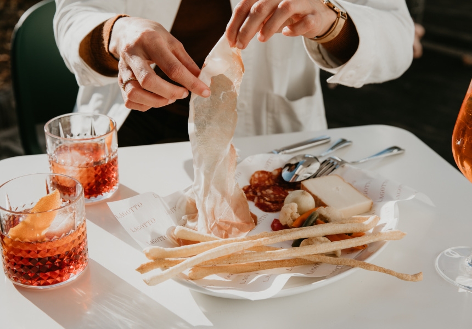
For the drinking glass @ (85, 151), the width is 8.8 centimetres.
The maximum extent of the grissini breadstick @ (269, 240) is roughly 24.5 centimetres.
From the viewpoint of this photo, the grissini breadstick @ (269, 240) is 71.6 centimetres away.
